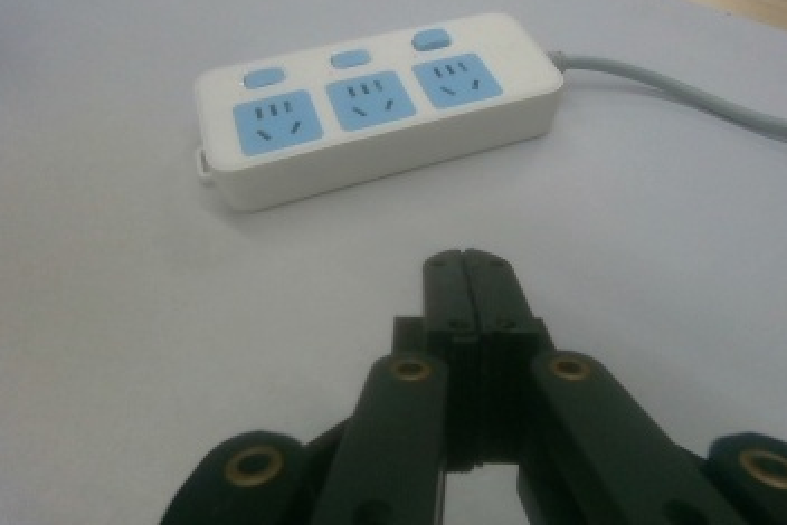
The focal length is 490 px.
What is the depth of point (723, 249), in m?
0.21
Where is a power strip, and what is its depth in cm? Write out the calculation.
Location: (338, 115)
Endpoints: (204, 146), (558, 71)
Apparent size = sqrt((558 - 204)^2 + (146 - 71)^2) = 362 px
True size ≈ 16.5 cm
Distance = focal length * true size / apparent size = 490 * 16.5 / 362 = 22.3 cm
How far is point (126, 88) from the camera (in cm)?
26.8
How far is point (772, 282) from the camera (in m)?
0.20
